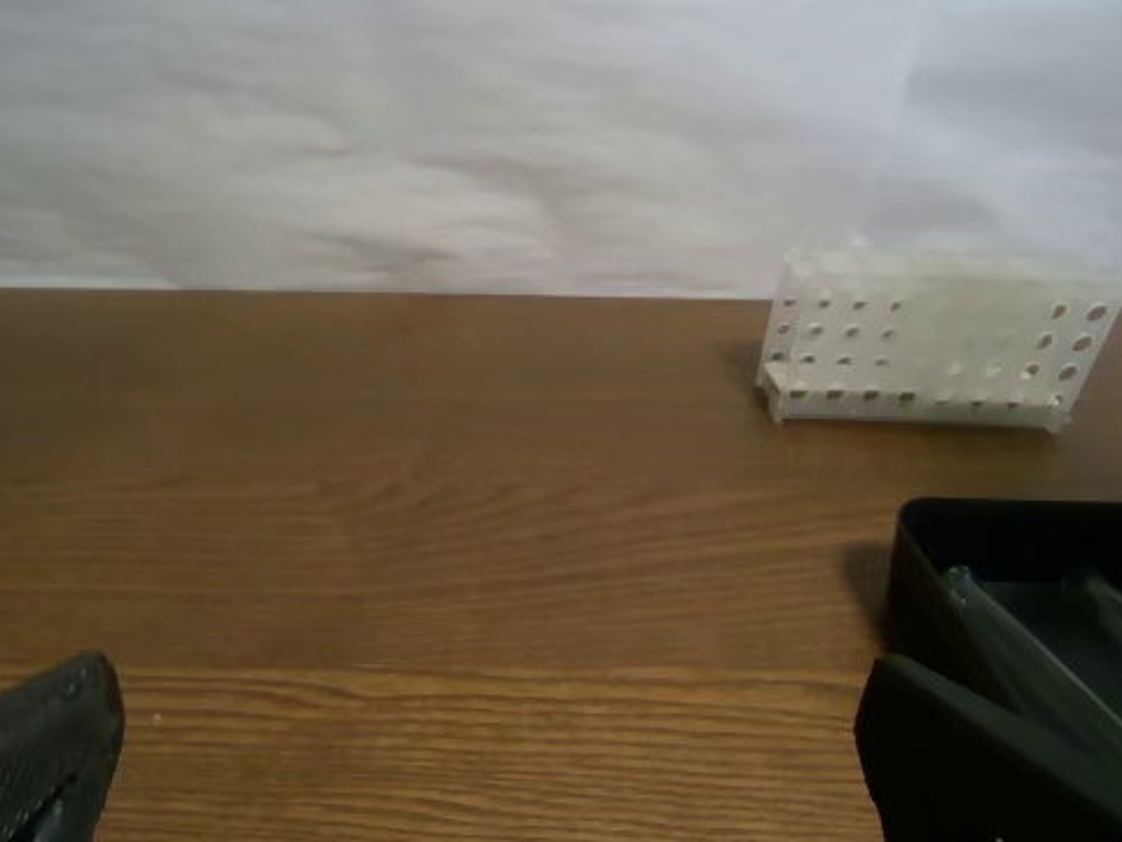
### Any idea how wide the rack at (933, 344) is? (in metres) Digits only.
0.102

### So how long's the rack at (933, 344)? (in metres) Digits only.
0.190

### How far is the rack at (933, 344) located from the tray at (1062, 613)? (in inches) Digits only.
6.9

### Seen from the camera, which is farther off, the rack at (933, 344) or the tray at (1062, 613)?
rack

